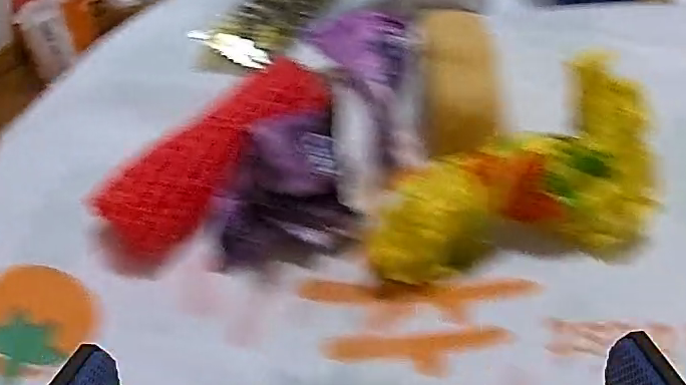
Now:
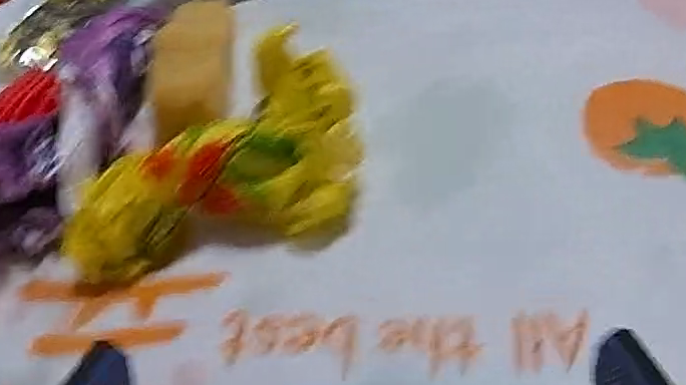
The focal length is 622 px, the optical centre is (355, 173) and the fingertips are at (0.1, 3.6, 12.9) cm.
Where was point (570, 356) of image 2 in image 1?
out of view
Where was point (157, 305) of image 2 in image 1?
[470, 309]
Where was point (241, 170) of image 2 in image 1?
[558, 183]
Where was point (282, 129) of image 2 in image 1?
[597, 147]
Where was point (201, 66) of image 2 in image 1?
[478, 77]
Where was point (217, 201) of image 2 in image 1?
[526, 210]
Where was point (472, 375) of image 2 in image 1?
out of view
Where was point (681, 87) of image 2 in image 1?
out of view
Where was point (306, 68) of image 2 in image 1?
[614, 90]
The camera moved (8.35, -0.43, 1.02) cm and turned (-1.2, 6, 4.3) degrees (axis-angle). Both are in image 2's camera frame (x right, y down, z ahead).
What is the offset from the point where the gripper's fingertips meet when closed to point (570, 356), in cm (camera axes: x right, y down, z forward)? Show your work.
Same point in image 1: out of view, so can't triangulate
Depth by eye ~ 15.6 cm
Right of the camera ~ 5.8 cm
Down from the camera ~ 5.0 cm
Offset = (right, down, depth) - fingertips = (5.8, 5.0, 15.6) - (0.1, 3.6, 12.9) = (5.7, 1.4, 2.7) cm
Would closing now pinch that exact spot? no
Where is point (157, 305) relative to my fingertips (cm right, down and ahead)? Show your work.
Same point in image 1: (470, 309)
Lens distortion: small
Corrected for the turn = (470, 309) rotated by (1.2, -6, -4.3) degrees = (413, 287)
Parallax in x = 413 - 157 = 256 px
Pixels from centre = 413 - 355 = 58 px
Depth = (focal length * move right - pixels from centre * move ahead) / parallax = (622 * 8.35 - 58 * 1.02) / 256 = (5193.7 - 59.16) / 256 = 5134.54 / 256 = 20.1 cm
Right of the camera ~ -6.7 cm
Down from the camera ~ 4.5 cm
Offset = (right, down, depth) - fingertips = (-6.7, 4.5, 20.1) - (0.1, 3.6, 12.9) = (-6.8, 0.9, 7.2) cm
Would closing now pinch that exact spot? no
